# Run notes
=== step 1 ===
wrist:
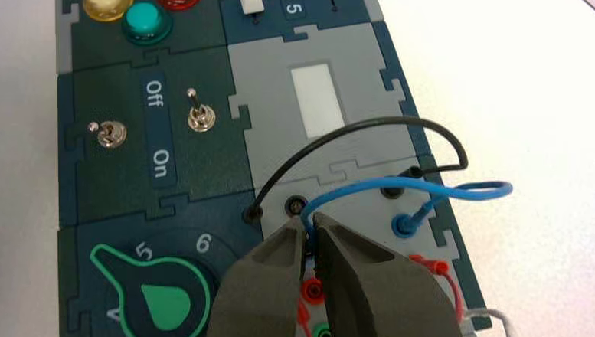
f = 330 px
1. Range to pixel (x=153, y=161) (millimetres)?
187 mm
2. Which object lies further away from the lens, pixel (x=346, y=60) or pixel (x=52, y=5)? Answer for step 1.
pixel (x=52, y=5)
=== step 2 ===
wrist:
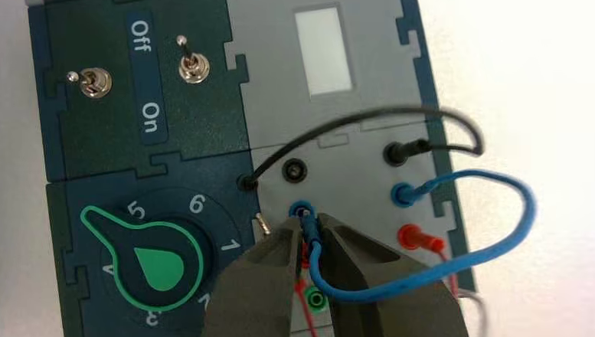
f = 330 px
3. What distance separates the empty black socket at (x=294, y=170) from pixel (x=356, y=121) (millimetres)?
43 mm
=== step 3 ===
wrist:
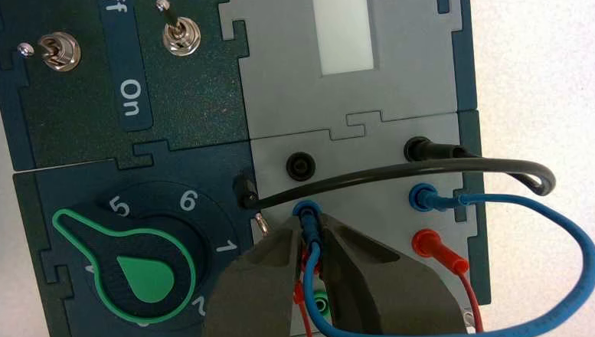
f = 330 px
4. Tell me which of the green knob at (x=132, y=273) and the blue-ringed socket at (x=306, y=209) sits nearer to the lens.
the green knob
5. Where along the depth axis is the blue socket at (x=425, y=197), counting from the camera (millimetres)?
151 mm
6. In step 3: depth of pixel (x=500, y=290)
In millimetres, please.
261 mm
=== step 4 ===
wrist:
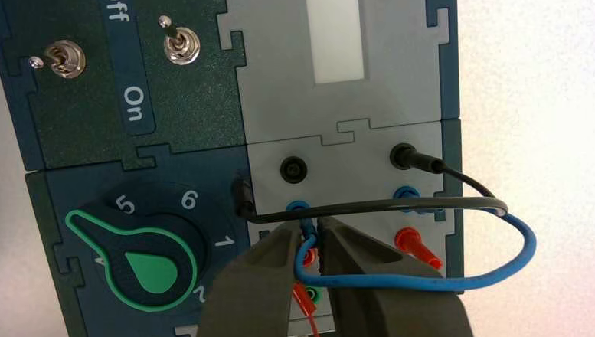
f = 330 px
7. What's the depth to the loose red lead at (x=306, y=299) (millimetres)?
169 mm
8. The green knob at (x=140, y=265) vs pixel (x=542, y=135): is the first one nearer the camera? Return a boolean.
true
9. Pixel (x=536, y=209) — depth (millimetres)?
275 mm
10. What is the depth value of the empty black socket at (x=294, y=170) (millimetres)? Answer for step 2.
175 mm
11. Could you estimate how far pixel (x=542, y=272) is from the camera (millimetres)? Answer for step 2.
271 mm
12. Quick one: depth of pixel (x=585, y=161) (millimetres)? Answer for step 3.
255 mm
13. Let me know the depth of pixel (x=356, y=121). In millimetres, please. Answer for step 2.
180 mm
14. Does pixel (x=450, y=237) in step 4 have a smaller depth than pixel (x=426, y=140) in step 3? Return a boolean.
false
